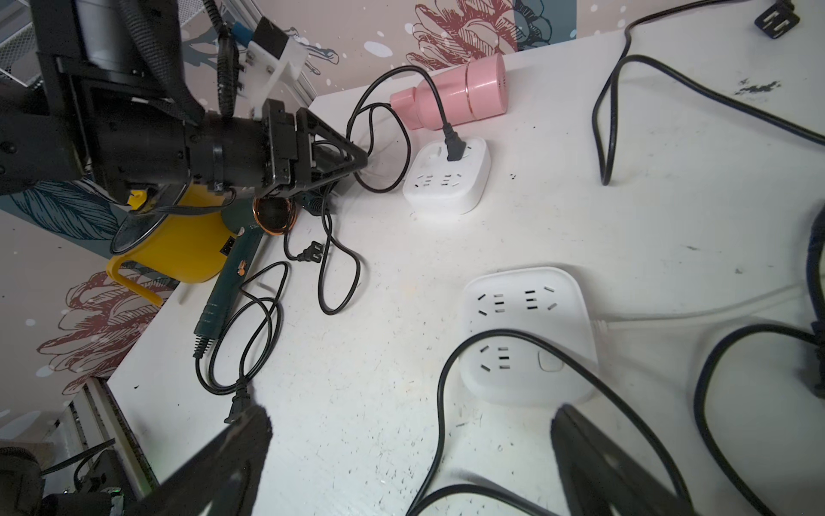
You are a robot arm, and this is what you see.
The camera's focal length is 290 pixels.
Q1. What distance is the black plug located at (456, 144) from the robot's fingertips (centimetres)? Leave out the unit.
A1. 30.8

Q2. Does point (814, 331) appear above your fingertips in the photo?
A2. yes

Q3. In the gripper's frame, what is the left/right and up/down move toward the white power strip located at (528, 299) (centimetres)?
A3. right by 9.3, then down by 4.6

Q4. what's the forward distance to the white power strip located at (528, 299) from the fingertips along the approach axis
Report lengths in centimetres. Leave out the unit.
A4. 13.1

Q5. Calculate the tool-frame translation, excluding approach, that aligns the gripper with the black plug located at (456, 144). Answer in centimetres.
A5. right by 5.2, then up by 4.4

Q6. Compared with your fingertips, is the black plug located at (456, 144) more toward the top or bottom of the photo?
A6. top

